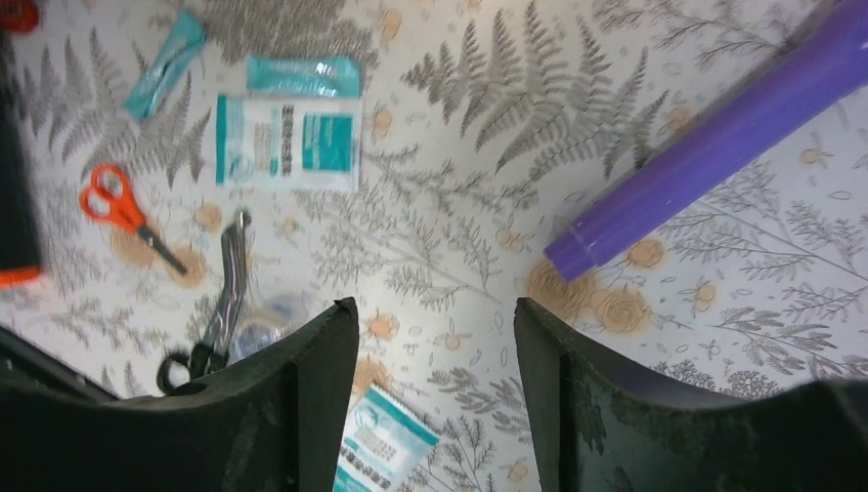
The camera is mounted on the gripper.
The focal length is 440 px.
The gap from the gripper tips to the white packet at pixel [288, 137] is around 18.8 cm.
